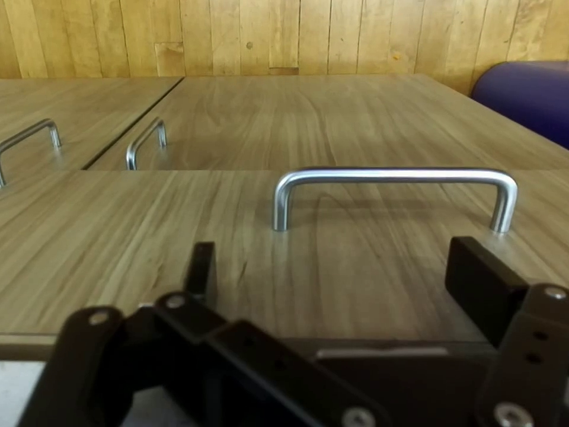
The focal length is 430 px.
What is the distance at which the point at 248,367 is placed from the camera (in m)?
0.085

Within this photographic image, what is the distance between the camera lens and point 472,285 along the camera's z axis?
15.0cm

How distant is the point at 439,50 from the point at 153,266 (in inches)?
32.27

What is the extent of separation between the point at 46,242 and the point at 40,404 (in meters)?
0.140

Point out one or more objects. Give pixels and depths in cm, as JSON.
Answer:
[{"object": "drawer handle", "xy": [395, 174], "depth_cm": 19.9}]

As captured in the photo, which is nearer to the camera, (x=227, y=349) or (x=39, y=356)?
(x=227, y=349)

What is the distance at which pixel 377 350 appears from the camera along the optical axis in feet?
0.467

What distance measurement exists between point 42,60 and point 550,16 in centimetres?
96.0

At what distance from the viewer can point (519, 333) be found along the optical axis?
99mm

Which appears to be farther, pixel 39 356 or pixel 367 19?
pixel 367 19

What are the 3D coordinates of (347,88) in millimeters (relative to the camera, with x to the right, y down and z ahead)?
(98, -199, 705)

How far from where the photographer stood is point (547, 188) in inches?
10.37

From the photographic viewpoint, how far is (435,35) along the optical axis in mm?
836

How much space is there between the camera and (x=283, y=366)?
0.281 ft

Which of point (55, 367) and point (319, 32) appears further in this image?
point (319, 32)

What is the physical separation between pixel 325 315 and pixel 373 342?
0.019 meters

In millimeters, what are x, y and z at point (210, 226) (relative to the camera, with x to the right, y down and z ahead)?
(-37, 6, 215)

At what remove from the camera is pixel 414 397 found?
8.8 cm
